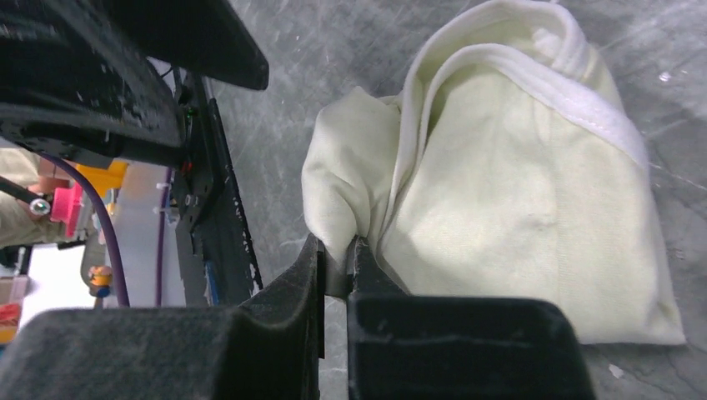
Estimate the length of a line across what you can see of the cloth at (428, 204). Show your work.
Physical size ≈ 10.0 cm
Opposite edges: (310, 229), (646, 159)
Apparent size = √((646 - 310)² + (229 - 159)²) = 343 px
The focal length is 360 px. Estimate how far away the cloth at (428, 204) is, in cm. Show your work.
Depth = focal length · physical size / apparent size = 360 · 10.0 / 343 = 10.5 cm
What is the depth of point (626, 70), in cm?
9.8
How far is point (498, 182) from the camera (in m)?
0.11
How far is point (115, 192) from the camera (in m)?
0.74
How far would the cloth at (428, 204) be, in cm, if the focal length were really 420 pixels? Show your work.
Depth = focal length · physical size / apparent size = 420 · 10.0 / 343 = 12.2 cm
